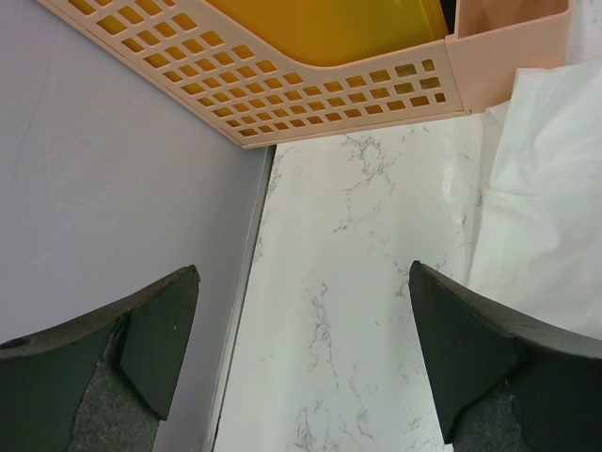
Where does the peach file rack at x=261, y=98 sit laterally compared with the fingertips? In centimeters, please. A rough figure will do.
4 cm left.
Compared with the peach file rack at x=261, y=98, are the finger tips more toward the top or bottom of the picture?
Bottom.
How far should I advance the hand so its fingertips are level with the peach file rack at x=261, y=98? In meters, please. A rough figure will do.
Approximately 0.23 m.
